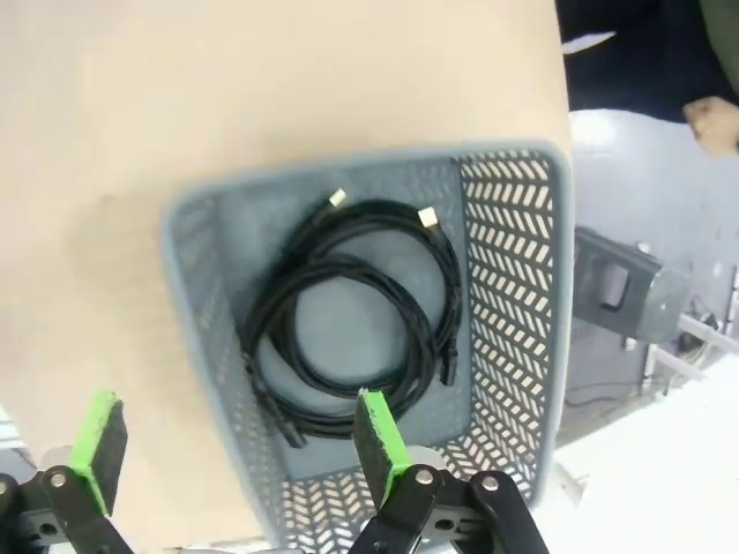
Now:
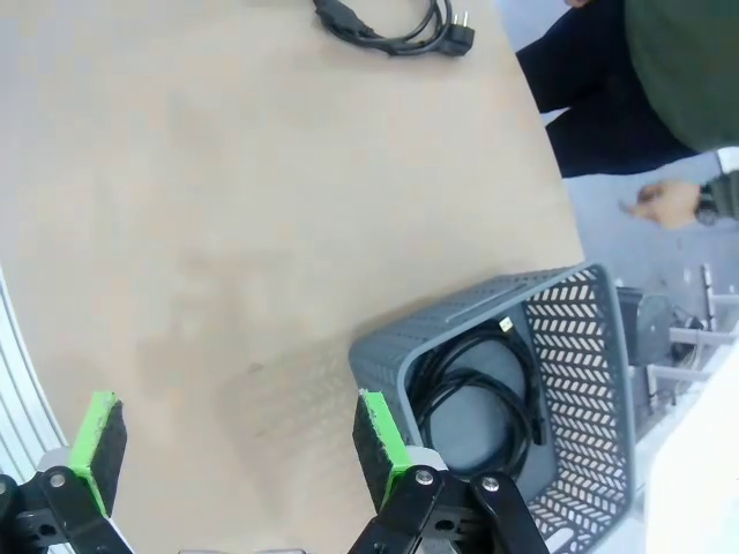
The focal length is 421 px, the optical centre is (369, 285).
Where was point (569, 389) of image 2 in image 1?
[495, 326]
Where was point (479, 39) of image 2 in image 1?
out of view
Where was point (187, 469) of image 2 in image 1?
[33, 299]
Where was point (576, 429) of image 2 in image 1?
[495, 383]
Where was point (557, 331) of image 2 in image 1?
[492, 245]
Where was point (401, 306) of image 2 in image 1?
[287, 159]
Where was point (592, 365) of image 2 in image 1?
[524, 302]
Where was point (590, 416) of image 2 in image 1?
[511, 370]
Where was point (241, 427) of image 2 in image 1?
[84, 264]
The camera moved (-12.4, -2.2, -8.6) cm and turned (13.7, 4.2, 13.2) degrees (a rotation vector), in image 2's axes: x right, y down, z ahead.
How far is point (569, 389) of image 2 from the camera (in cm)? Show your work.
In image 1: (495, 326)
Lens distortion: too large to triangulate
Depth by eye ~ 40.9 cm
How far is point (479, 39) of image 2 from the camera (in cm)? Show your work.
In image 1: out of view, so can't triangulate
Depth by eye ~ 42.7 cm
